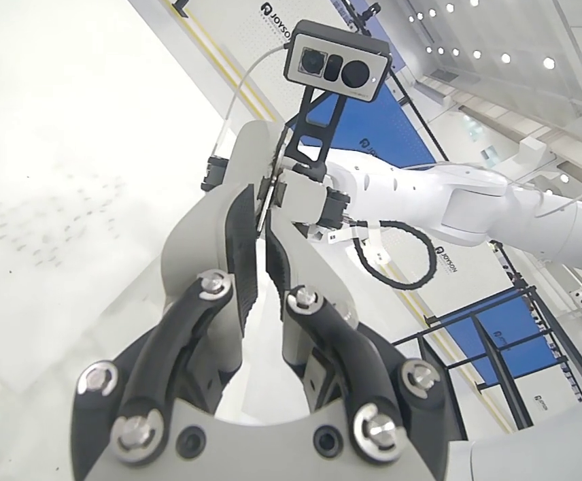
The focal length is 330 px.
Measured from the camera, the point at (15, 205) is 0.24 metres away.
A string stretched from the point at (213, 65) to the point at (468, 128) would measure 5.83 metres.
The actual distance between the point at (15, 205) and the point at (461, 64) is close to 9.47 metres.
